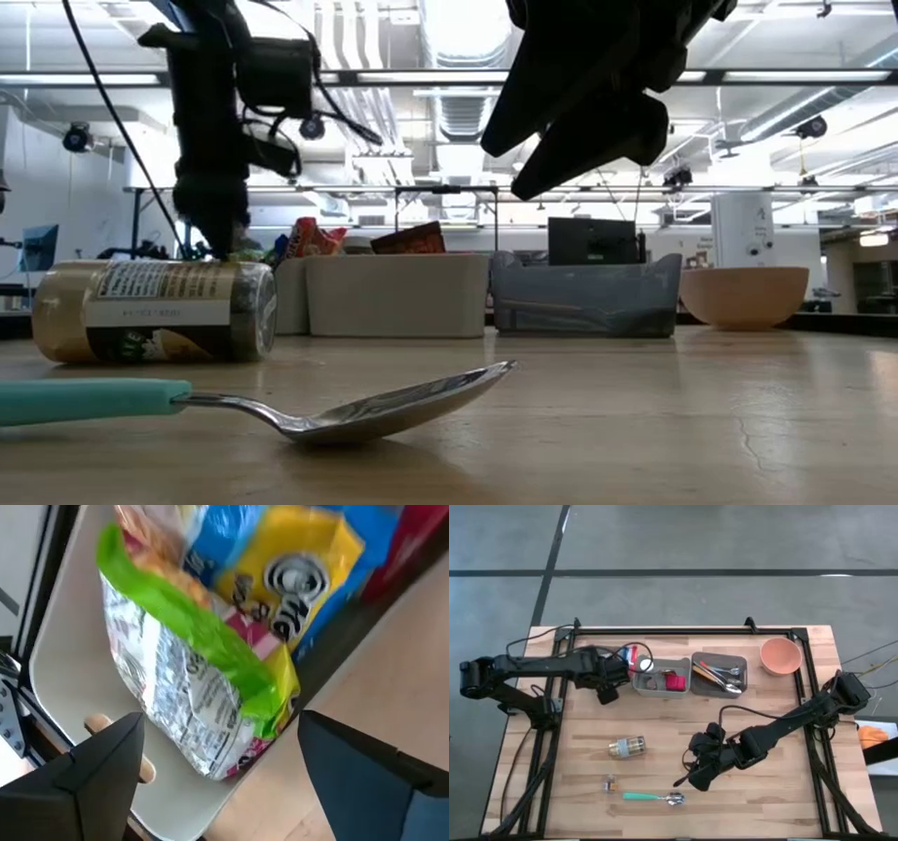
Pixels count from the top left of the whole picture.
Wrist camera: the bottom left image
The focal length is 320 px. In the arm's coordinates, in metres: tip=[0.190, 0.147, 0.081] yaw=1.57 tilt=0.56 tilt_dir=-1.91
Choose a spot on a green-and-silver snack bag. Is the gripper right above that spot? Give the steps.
Green-and-silver snack bag: pixel (190, 675)
Spot straight below the gripper: (235, 714)
Gap right in the picture ≈ -0.017 m
Gap up in the picture ≈ 0.014 m
Picture right, in the arm's axes = (cos(yaw), sin(yaw)) = (cos(1.57), sin(1.57)) = (0.001, 1.000)
Picture up, in the arm's axes = (-sin(yaw), cos(yaw)) = (-1.000, 0.001)
Move = gap right × picture right + gap up × picture up = -0.017 × (0.001, 1.000) + 0.014 × (-1.000, 0.001) = (-0.014, -0.017) m
Goal = tip + move = (0.190, 0.147) + (-0.014, -0.017) = (0.176, 0.130) m
Length of the move = √((-0.014)² + (-0.017)²) = 0.022 m
Lined up (within 0.02 m)? 0.022 ≥ 0.02, so no
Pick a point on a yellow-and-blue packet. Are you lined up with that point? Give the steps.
Yellow-and-blue packet: pixel (288, 557)
Spot straight below the gripper: (235, 714)
Gap right in the picture ≈ 0.016 m
Gap up in the picture ≈ 0.057 m
Picture right, in the arm's axes = (cos(yaw), sin(yaw)) = (cos(1.57), sin(1.57)) = (0.001, 1.000)
Picture up, in the arm's axes = (-sin(yaw), cos(yaw)) = (-1.000, 0.001)
Move = gap right × picture right + gap up × picture up = 0.016 × (0.001, 1.000) + 0.057 × (-1.000, 0.001) = (-0.057, 0.016) m
Goal = tip + move = (0.190, 0.147) + (-0.057, 0.016) = (0.133, 0.163) m
Length of the move = √((-0.057)² + 0.016²) = 0.059 m
Lined up (within 0.02 m)? 0.059 ≥ 0.02, so no
